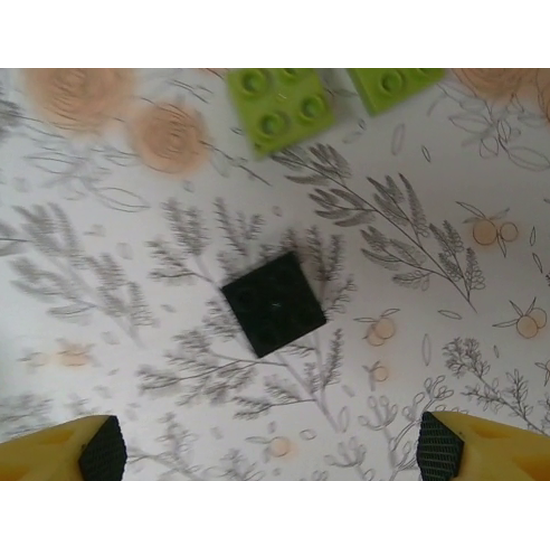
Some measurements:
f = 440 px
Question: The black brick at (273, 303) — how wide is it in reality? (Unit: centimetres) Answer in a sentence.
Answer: In reality, the black brick at (273, 303) is 3.0 centimetres wide.

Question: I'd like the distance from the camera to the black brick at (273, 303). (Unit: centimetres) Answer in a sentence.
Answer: The black brick at (273, 303) is at a depth of 16.5 centimetres.

